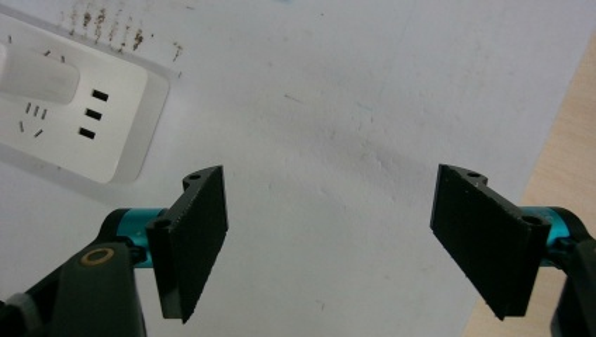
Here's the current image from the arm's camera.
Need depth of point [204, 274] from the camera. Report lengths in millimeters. 82 mm
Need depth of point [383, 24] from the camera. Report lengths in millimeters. 222 mm
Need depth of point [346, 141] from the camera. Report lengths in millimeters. 225 mm
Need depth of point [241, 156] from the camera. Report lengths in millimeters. 231 mm
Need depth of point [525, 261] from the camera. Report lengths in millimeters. 68 mm
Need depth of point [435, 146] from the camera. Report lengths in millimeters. 221 mm
